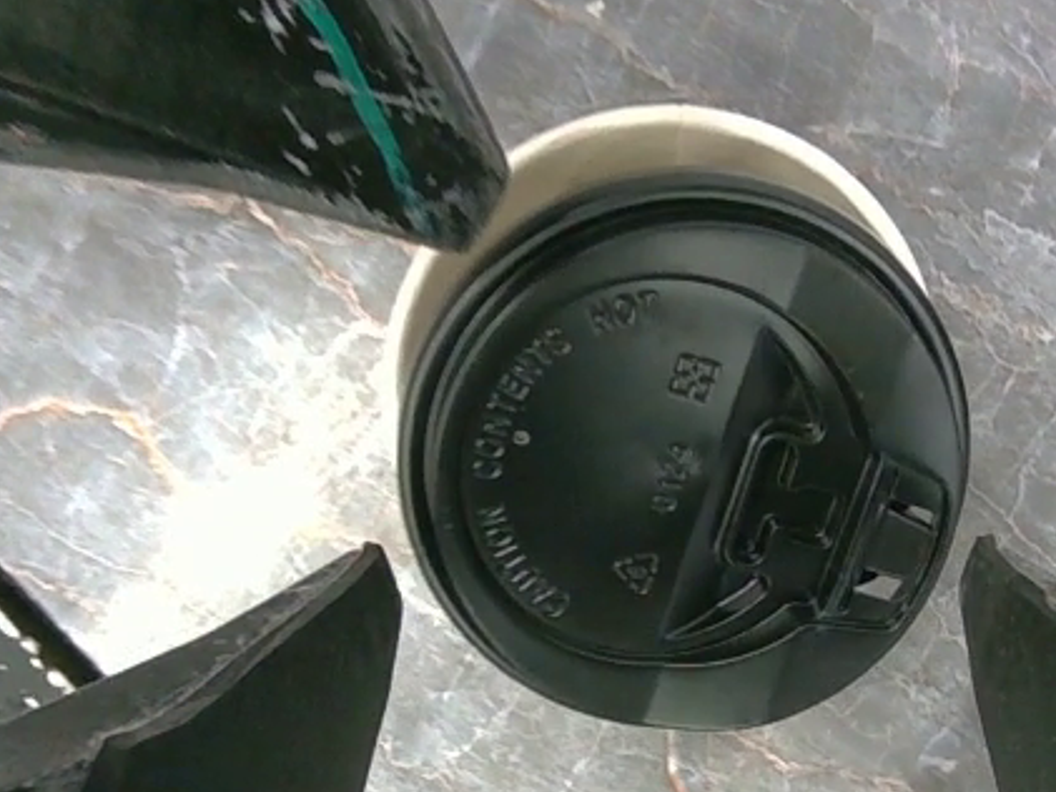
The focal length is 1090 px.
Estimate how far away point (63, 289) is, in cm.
28.2
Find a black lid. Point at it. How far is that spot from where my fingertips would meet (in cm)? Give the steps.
Where the fingertips would meet: pixel (677, 571), depth ≈ 15.0 cm
Black lid: pixel (683, 439), depth ≈ 15.9 cm
Forward = object depth − fingertip depth = 15.9 − 15.0 = 0.9 cm
Right of the fingertips ≈ 0.1 cm
Down from the fingertips ≈ -1.8 cm
Total distance = √(forward² + right² + down²) = √(0.9² + 0.1² + (-1.8)²) = 2.0 cm
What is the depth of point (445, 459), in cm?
16.0
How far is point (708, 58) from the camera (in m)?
0.289
